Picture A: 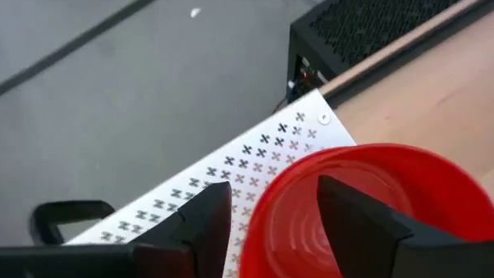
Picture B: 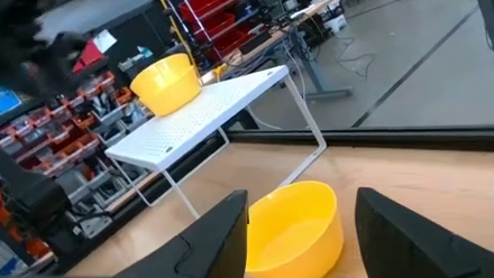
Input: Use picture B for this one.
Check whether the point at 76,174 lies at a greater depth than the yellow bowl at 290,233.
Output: Yes.
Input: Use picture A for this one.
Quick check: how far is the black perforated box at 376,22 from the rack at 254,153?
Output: 61.5 cm.
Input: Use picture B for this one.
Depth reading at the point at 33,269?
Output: 71.9 cm.
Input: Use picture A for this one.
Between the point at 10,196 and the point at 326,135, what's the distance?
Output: 171.0 cm.
